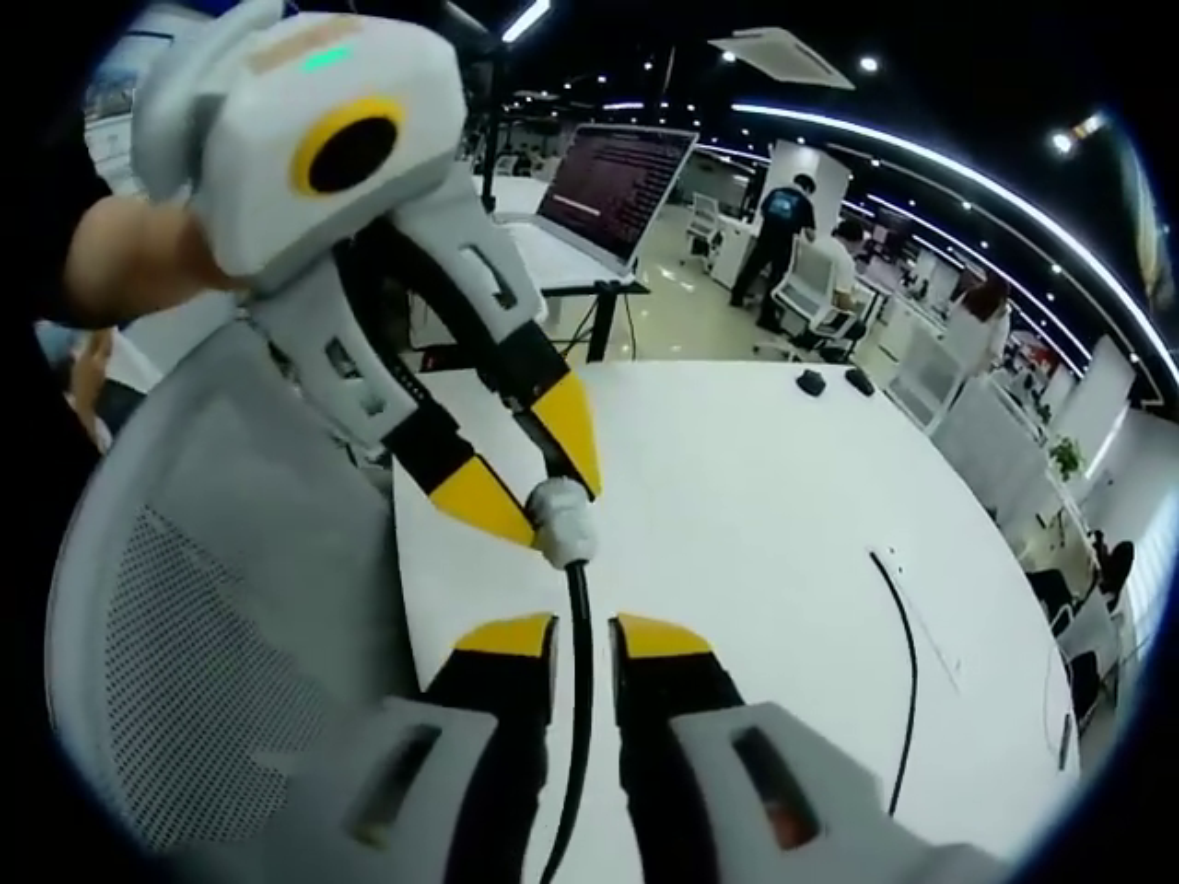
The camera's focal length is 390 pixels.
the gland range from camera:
12.4cm
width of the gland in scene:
2.0cm
